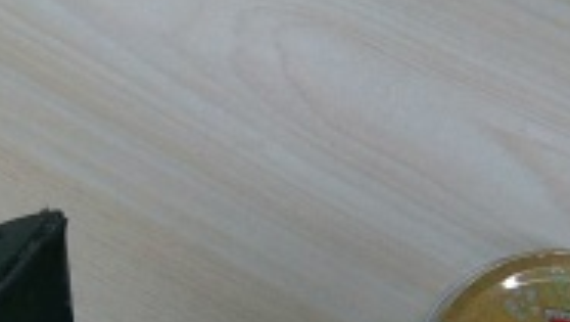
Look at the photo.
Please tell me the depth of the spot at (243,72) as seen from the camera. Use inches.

approx. 8.0 in

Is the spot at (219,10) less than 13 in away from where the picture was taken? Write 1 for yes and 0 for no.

1

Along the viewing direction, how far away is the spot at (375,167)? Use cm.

approx. 19.3 cm

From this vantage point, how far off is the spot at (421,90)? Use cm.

approx. 20.1 cm

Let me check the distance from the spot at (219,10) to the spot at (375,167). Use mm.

approx. 69 mm

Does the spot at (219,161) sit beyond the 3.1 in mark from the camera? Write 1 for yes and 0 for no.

1

